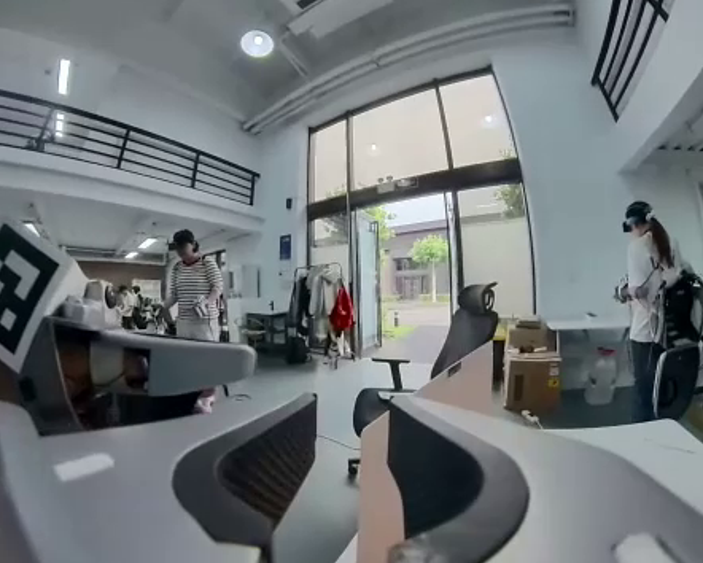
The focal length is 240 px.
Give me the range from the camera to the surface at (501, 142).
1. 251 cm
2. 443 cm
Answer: 1
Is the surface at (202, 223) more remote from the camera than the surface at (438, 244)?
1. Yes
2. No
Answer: 1
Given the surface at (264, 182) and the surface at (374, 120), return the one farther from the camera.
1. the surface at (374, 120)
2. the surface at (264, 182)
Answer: 2
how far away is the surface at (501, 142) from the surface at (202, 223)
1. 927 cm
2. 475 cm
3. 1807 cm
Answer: 2
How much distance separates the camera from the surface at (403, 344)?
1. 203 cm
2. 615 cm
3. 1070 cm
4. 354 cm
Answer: 4
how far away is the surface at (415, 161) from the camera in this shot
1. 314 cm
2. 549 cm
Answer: 1
